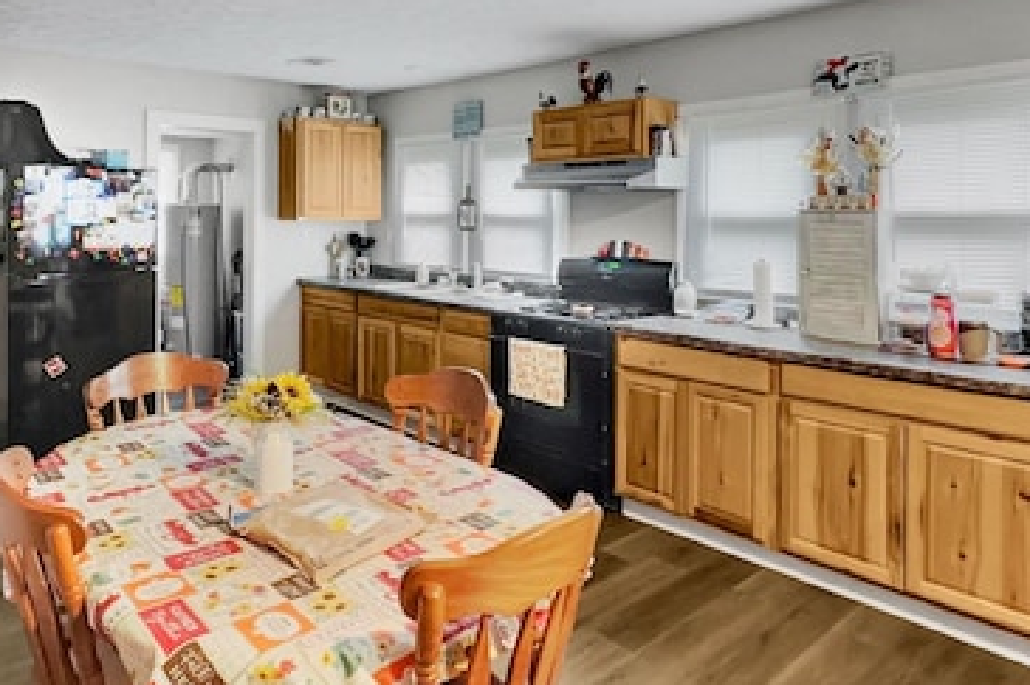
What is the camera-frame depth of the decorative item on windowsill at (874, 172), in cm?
316.2
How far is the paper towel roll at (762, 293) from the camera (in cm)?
350.2
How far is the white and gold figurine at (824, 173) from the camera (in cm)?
322.9
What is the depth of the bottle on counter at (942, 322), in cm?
281.4
